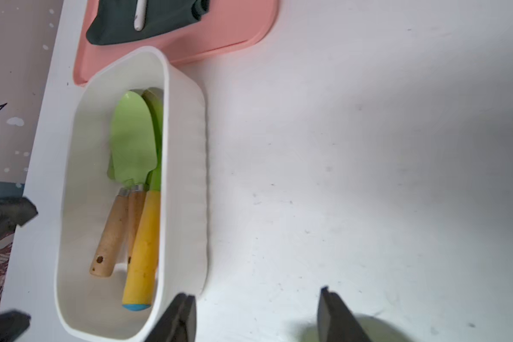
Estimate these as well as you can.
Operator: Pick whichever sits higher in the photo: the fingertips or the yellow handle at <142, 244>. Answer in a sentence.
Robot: The yellow handle at <142, 244> is higher in the photo.
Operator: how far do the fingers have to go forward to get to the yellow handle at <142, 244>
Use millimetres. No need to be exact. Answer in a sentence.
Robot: The approach-axis offset between the TCP and the yellow handle at <142, 244> is 140 mm.
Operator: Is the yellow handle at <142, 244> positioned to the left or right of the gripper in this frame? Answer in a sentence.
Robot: With the gripper as reference, the yellow handle at <142, 244> sits to the left.
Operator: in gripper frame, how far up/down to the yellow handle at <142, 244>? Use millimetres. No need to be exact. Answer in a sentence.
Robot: The up/down move of the end effector in its own frame that lines it up with the yellow handle at <142, 244> is 114 mm down.
